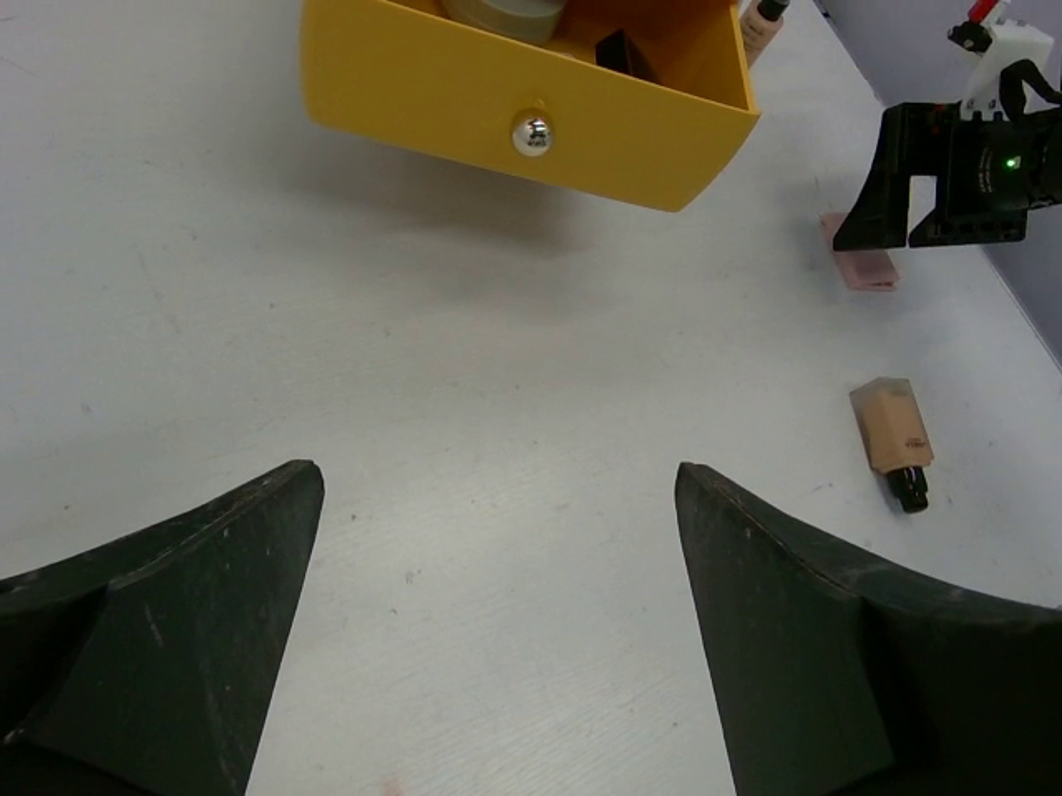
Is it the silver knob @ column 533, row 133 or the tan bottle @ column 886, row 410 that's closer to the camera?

silver knob

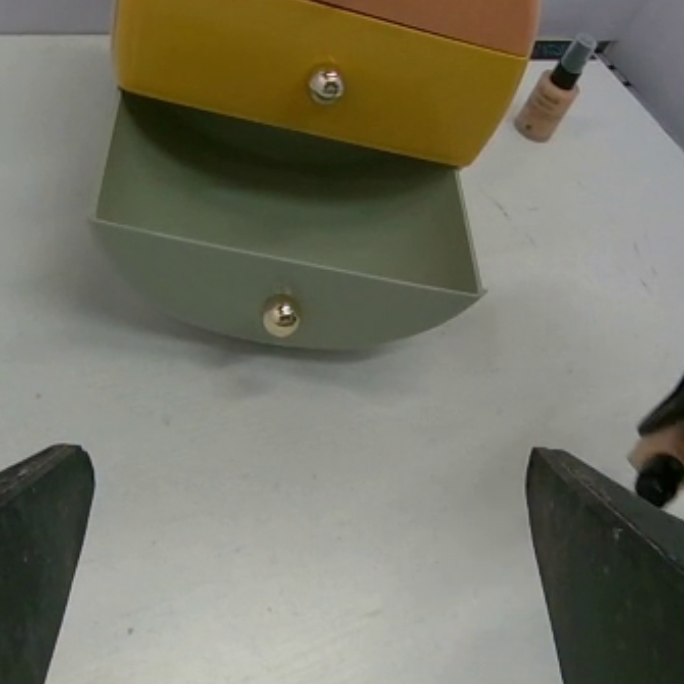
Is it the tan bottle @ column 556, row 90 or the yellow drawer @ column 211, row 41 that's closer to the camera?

yellow drawer

